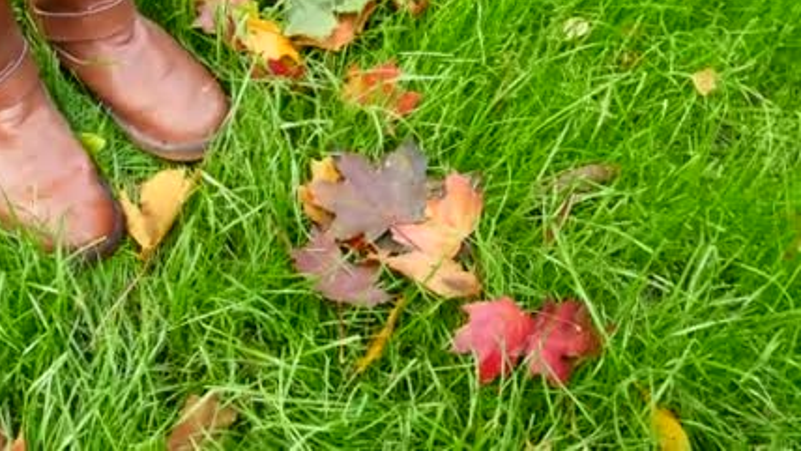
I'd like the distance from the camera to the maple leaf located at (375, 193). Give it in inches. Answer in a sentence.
The maple leaf located at (375, 193) sits 67 inches from the camera.
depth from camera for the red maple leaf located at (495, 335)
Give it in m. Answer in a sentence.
The z-distance from the camera to the red maple leaf located at (495, 335) is 1.59 meters.
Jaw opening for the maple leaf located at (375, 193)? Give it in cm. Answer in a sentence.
A gripper closing on the maple leaf located at (375, 193) needs an opening of about 9 centimeters.
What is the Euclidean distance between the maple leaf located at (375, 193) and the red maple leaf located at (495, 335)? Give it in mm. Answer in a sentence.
Measured point to point, the maple leaf located at (375, 193) and the red maple leaf located at (495, 335) are 186 millimeters apart.
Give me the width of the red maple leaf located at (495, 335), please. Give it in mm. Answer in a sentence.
The red maple leaf located at (495, 335) is approximately 74 millimeters in width.
